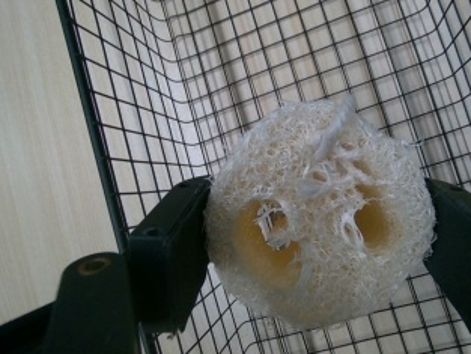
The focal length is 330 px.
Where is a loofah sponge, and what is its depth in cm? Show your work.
Location: (319, 211)
Edge pixels: (249, 306), (382, 134)
Span in pixels = sqrt((382 - 249)**2 + (306 - 134)**2) = 217 px
Physical span ~ 5.1 cm
Depth = focal length * physical span / span in pixels = 330 * 5.1 / 217 = 7.8 cm
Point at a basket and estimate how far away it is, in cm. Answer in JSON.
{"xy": [193, 61], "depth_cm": 19.6}
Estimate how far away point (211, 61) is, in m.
0.19
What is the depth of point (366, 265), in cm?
7.3
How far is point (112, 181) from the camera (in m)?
0.12
